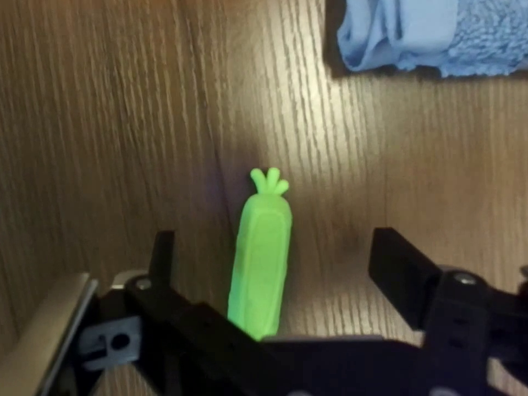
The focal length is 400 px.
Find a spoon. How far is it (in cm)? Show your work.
Location: (262, 258)
Endpoints: (235, 249), (287, 257)
Apparent size = sqrt((287 - 235)**2 + (257 - 249)**2) = 53 px
Actual size ~ 2.2 cm
Depth = focal length * actual size / apparent size = 400 * 2.2 / 53 = 16.6 cm
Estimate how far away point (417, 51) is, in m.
0.148
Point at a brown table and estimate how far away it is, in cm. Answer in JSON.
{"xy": [18, 137], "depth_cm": 17.9}
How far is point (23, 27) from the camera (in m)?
0.175
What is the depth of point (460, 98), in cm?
17.6
